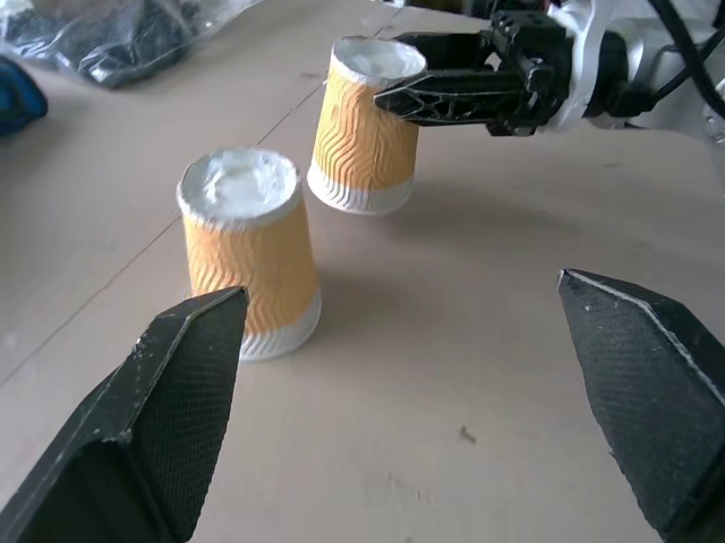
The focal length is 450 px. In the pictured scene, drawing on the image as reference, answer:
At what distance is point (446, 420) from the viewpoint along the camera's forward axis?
22.0 centimetres

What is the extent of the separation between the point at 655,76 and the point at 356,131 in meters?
0.157

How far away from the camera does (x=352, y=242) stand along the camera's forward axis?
305 millimetres

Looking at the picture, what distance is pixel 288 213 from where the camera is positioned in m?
0.197

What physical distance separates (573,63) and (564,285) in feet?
0.571

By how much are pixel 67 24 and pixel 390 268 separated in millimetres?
411

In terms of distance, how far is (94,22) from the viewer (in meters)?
0.425

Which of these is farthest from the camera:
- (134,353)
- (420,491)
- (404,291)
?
(404,291)

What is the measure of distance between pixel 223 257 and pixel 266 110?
0.831 feet

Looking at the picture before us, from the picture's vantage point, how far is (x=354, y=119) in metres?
0.245

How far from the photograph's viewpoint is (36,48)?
1.398 ft

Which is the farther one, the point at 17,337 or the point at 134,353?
the point at 17,337

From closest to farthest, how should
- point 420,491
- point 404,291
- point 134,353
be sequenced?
1. point 134,353
2. point 420,491
3. point 404,291

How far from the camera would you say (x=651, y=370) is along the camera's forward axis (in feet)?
0.228

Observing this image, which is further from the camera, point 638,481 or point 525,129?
point 525,129

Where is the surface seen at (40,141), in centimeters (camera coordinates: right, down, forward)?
(-25.8, -10.5, 35.2)

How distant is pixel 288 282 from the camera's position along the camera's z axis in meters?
0.213

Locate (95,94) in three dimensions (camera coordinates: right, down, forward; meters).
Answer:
(-0.250, -0.168, 0.412)

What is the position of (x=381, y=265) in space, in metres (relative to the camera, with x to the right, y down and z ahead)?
(0.012, -0.005, 0.291)

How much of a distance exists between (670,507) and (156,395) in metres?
0.076

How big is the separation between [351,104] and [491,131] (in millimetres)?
82

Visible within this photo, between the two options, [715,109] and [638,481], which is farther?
[715,109]

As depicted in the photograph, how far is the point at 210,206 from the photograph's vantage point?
0.196 meters
